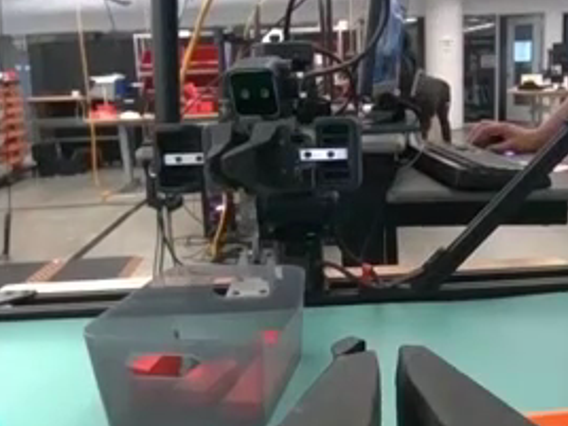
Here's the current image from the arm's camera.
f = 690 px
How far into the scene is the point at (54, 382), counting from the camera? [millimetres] About 662 mm
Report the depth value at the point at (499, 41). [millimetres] About 4047 mm
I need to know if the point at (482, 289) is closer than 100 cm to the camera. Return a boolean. True
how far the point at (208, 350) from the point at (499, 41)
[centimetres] About 395.0 cm
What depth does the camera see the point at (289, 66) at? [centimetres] About 59.5 cm
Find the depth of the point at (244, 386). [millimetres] About 506 mm
